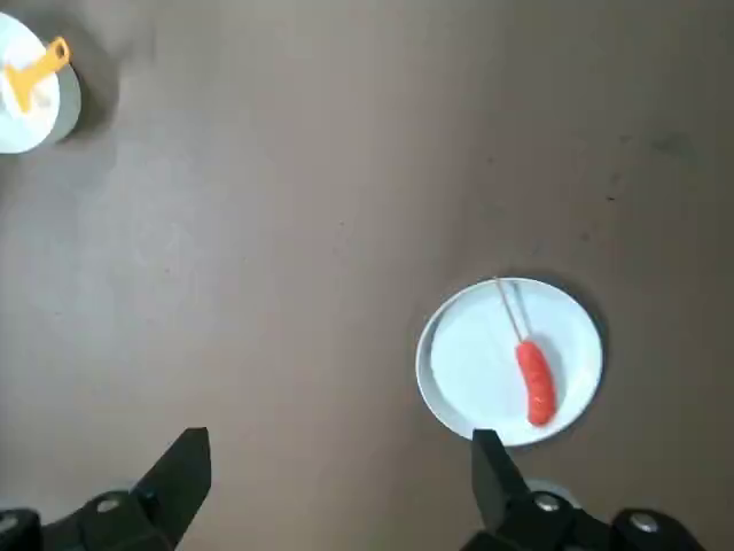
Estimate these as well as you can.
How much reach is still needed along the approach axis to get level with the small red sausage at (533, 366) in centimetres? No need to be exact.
27
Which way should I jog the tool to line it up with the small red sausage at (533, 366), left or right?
right
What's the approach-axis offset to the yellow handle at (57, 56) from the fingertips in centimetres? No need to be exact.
25
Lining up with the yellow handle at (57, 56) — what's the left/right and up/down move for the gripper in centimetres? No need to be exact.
left 26, up 22
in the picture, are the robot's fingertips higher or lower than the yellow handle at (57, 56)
lower
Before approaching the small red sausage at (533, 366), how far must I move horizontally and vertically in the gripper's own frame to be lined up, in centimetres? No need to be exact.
right 17, down 6
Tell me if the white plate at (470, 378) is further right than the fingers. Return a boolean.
true
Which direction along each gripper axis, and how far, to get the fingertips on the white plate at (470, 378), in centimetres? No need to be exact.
right 12, down 9, forward 31
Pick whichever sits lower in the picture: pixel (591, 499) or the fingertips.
pixel (591, 499)
